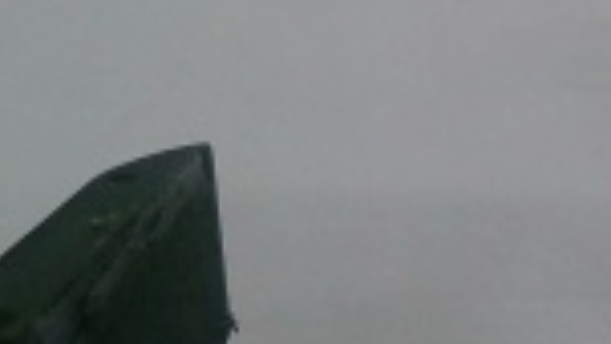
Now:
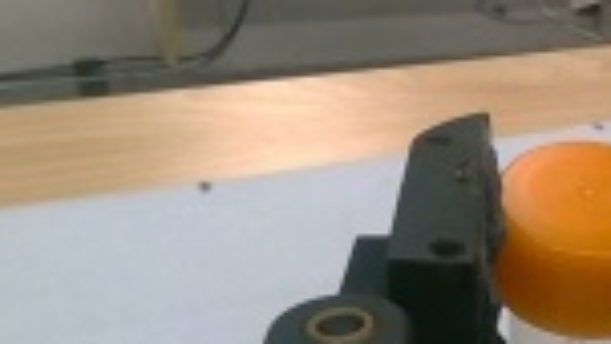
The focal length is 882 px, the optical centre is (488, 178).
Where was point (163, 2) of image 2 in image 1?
out of view
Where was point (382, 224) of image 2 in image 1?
out of view
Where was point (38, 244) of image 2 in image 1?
out of view
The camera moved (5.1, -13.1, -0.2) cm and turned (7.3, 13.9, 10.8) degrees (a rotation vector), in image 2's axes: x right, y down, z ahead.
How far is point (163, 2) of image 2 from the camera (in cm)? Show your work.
Match in image 1: out of view, so can't triangulate
Depth ≈ 158.1 cm
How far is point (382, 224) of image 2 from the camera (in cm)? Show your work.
Match in image 1: out of view, so can't triangulate
Depth ≈ 37.4 cm
